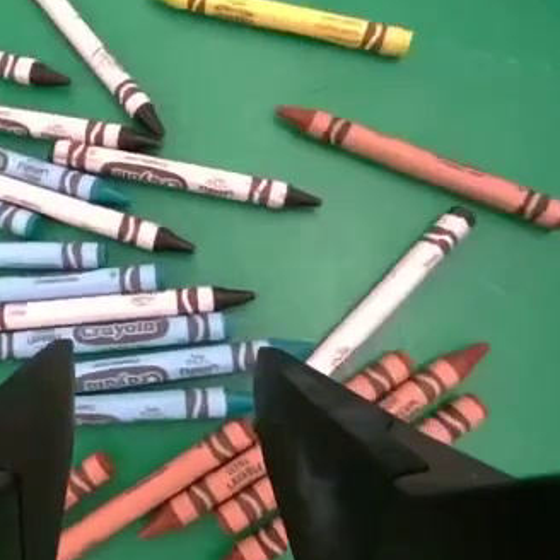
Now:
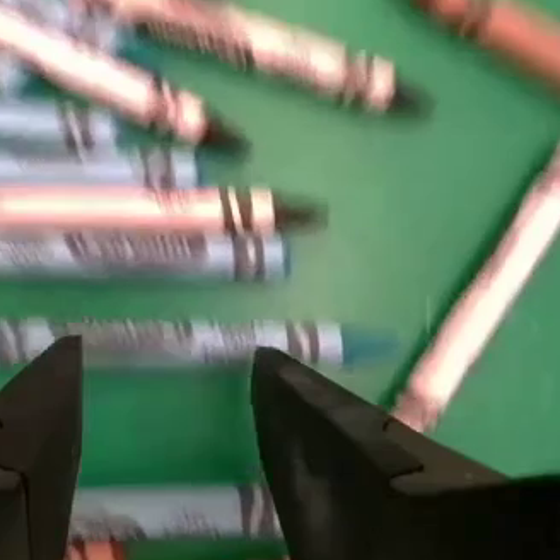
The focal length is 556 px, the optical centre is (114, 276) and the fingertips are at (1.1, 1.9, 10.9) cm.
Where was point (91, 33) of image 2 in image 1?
[75, 187]
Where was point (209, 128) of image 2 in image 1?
[161, 242]
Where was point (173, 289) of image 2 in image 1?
[151, 354]
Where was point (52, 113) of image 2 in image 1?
[53, 245]
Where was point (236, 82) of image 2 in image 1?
[179, 205]
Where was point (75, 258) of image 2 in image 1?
[78, 341]
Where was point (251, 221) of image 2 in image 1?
[198, 305]
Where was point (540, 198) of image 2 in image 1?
[409, 252]
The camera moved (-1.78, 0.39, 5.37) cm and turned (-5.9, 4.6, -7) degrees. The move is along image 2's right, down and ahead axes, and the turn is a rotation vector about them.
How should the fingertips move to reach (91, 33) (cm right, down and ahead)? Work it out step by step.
Same point in image 1: (75, 187)
Lens distortion: small
Without the rotation = (75, 187) rotated by (5.9, -4.6, 7) degrees = (44, 119)
Disparity in y = 119 − 33 = 86 px
Pixels from centre = 119 − 276 = -157 px
Depth = (focal length × move down − pixels from centre × move ahead) / disparity = (556 × 0.39 − (-157) × 5.37) / 86 = (216.84 − (-843.09)) / 86 = 1059.93 / 86 = 12.3 cm
Right of the camera = (x − centre x) × depth / focal length = (91 − 114) × 12.3 / 556 = -0.5 cm
Down from the camera = (y − centre y) × depth / focal length = (33 − 276) × 12.3 / 556 = -5.4 cm
Offset = (right, down, depth) − fingertips = (-0.5, -5.4, 12.3) − (1.1, 1.9, 10.9) = (-1.6, -7.3, 1.4) cm
Would the fingertips close on that exact spot? no
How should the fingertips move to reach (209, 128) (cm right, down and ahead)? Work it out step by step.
Same point in image 1: (161, 242)
Lens distortion: small
Without the rotation = (161, 242) rotated by (5.9, -4.6, 7) degrees = (124, 188)
Disparity in x = 124 − 209 = -85 px
Pixels from centre = 124 − 114 = 10 px
Depth = (focal length × move right − pixels from centre × move ahead) / disparity = (556 × (-1.78) − 10 × 5.37) / (-85) = (-989.68 − 53.7) / (-85) = -1043.38 / (-85) = 12.3 cm
Right of the camera = (x − centre x) × depth / focal length = (209 − 114) × 12.3 / 556 = 2.1 cm
Down from the camera = (y − centre y) × depth / focal length = (128 − 276) × 12.3 / 556 = -3.3 cm
Offset = (right, down, depth) − fingertips = (2.1, -3.3, 12.3) − (1.1, 1.9, 10.9) = (1.0, -5.2, 1.4) cm
Would the fingertips close on that exact spot? no
